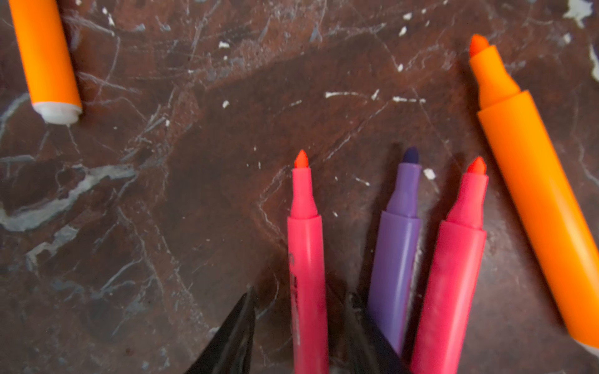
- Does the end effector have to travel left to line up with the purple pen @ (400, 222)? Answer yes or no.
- No.
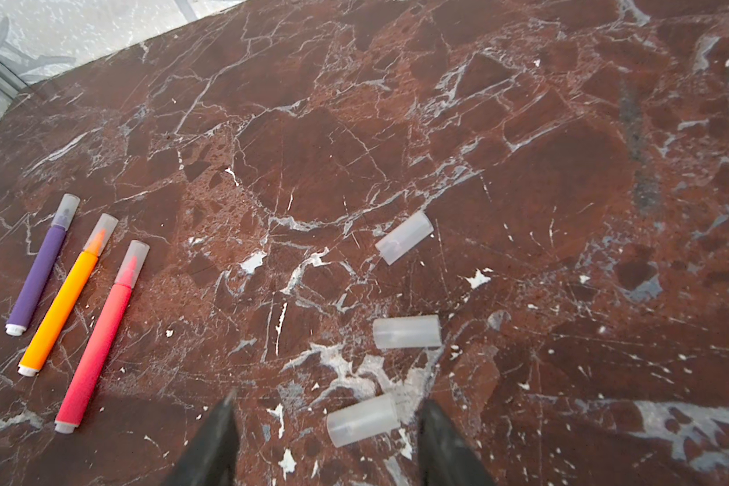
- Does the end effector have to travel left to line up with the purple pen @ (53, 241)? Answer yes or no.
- Yes.
